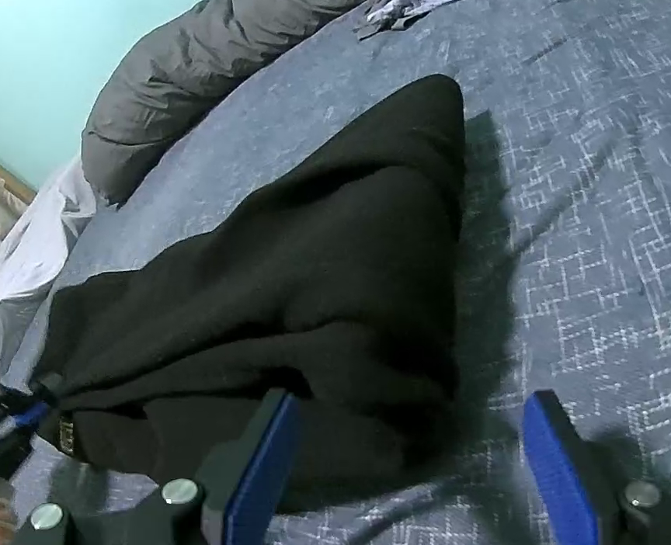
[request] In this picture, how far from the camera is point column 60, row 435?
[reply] 368 millimetres
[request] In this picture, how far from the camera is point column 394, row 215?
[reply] 184 millimetres
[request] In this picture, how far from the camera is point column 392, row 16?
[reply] 540 millimetres
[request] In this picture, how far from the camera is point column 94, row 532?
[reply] 72 millimetres
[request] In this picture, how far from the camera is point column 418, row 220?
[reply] 184 millimetres
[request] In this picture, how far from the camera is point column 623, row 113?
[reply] 201 millimetres
